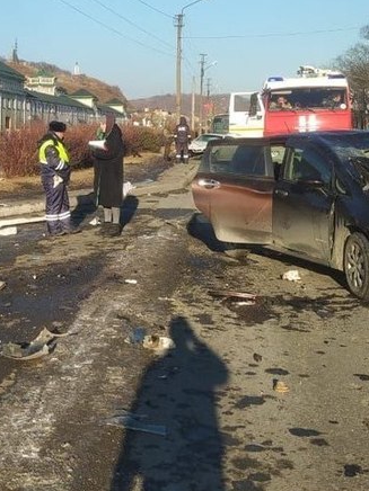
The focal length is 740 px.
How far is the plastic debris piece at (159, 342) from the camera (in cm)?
569.1
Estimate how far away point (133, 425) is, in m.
4.207
